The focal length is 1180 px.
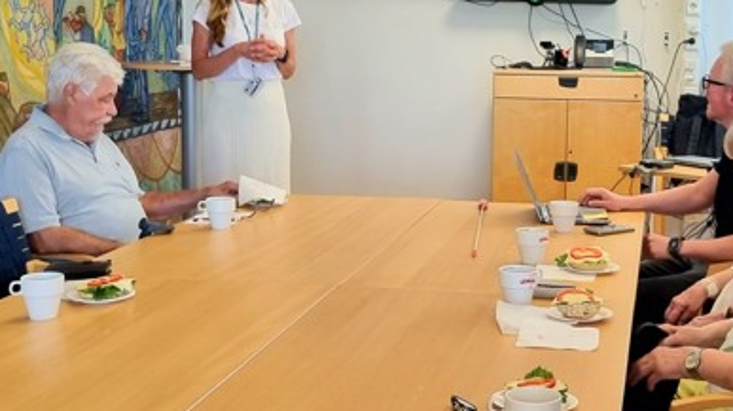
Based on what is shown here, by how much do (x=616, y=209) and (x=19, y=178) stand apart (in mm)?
1997

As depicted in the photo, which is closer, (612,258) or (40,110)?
(612,258)

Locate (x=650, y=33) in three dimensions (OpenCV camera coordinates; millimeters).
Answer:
(1753, -1063, 7149)

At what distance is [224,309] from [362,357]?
0.50 m

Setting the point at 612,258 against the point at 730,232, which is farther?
the point at 730,232

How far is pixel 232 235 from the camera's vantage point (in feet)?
12.0

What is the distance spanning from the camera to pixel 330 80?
298 inches

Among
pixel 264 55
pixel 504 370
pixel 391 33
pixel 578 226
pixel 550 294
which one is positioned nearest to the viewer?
pixel 504 370

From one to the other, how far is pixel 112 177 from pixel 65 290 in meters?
1.22

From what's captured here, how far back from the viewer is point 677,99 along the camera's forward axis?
7171 mm

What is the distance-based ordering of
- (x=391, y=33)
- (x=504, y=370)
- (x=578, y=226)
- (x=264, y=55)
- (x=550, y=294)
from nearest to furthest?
(x=504, y=370), (x=550, y=294), (x=578, y=226), (x=264, y=55), (x=391, y=33)

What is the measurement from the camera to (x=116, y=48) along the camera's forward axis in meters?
6.48

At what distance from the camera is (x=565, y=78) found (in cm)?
673

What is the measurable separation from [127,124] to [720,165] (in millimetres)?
3778

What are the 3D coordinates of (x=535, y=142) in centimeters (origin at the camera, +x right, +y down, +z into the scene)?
(98, -36, 681)

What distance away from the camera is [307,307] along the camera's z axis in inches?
109

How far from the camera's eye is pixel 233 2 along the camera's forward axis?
217 inches

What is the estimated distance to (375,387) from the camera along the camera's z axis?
7.08 feet

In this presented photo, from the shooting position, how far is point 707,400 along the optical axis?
8.08 feet

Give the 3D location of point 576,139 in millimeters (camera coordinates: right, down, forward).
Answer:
(1218, -383, 6760)

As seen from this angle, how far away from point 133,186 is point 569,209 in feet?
5.02

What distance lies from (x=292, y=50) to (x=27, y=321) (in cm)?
311

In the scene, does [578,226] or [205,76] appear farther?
[205,76]
